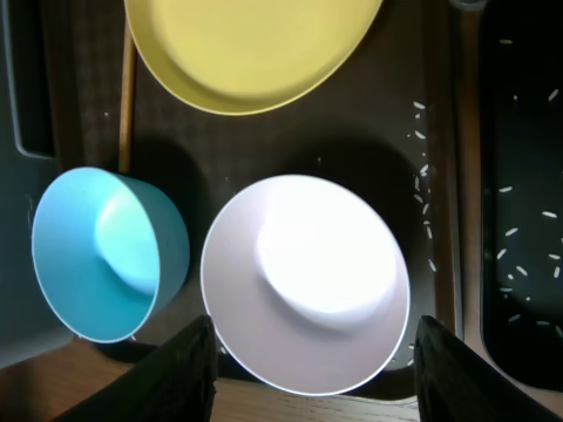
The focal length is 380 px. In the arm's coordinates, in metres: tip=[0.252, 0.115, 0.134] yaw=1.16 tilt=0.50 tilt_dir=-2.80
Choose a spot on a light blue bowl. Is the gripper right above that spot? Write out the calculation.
Light blue bowl: at (109, 230)
Going straight down, the gripper lands at: (393, 255)
Gap right in the image ~ -0.225 m
Gap up in the image ~ 0.003 m
Image right, in the arm's axes = (cos(yaw), sin(yaw)) = (cos(1.16), sin(1.16)) = (0.399, 0.917)
Image up, in the arm's axes = (-sin(yaw), cos(yaw)) = (-0.917, 0.399)
Move = gap right * image right + gap up * image up = -0.225 * (0.399, 0.917) + 0.003 * (-0.917, 0.399) = (-0.093, -0.205) m
New position = tip + move = (0.252, 0.115) + (-0.093, -0.205) = (0.159, -0.090) m
Length of the move = sqrt((-0.093)**2 + (-0.205)**2) = 0.225 m
Lined up (within 0.02 m)? 0.225 >= 0.02, so no
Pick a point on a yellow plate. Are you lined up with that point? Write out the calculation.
Yellow plate: at (237, 54)
Going straight down, the gripper lands at: (393, 255)
Gap right in the image ~ -0.107 m
Gap up in the image ~ 0.127 m
Image right, in the arm's axes = (cos(yaw), sin(yaw)) = (cos(1.16), sin(1.16)) = (0.399, 0.917)
Image up, in the arm's axes = (-sin(yaw), cos(yaw)) = (-0.917, 0.399)
Move = gap right * image right + gap up * image up = -0.107 * (0.399, 0.917) + 0.127 * (-0.917, 0.399) = (-0.159, -0.047) m
New position = tip + move = (0.252, 0.115) + (-0.159, -0.047) = (0.093, 0.068) m
Length of the move = sqrt((-0.159)**2 + (-0.047)**2) = 0.166 m
Lined up (within 0.02 m)? 0.166 >= 0.02, so no
